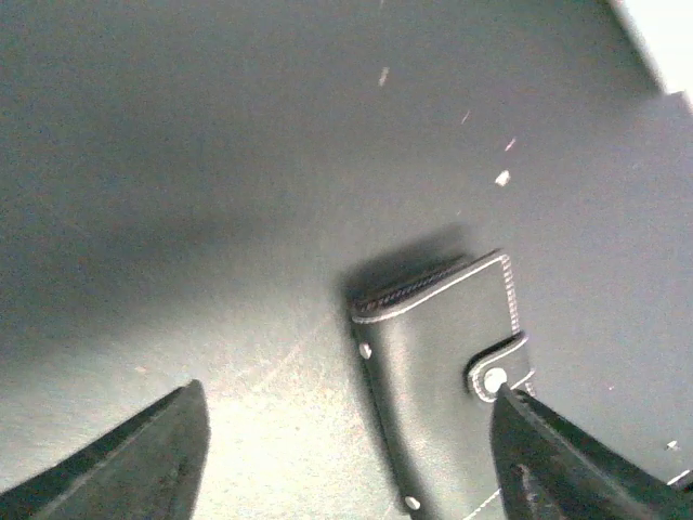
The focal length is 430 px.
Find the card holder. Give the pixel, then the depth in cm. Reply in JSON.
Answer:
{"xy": [445, 401], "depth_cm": 17.2}

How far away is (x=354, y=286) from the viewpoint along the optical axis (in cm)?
17.1

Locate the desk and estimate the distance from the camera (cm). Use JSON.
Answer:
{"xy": [218, 163], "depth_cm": 14.3}

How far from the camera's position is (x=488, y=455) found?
0.609 ft

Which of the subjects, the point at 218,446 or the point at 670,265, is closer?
the point at 218,446

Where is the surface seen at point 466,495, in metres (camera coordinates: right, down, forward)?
(0.051, 0.100, 0.182)

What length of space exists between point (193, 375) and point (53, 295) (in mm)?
49

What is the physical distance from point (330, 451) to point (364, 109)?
137mm

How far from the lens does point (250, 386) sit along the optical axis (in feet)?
0.500

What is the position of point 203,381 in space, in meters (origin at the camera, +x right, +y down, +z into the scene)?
(-0.049, 0.040, 0.144)

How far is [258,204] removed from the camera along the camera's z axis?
150 millimetres

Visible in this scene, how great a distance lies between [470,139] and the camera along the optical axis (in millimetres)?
196

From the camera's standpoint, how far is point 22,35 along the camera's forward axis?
4.56 inches

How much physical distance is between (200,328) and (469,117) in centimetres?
14.8

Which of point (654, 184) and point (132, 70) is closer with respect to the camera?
point (132, 70)

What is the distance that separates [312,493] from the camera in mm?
167

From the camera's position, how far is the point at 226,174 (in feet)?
0.474

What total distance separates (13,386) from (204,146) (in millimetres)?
90

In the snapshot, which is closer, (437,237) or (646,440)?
(437,237)
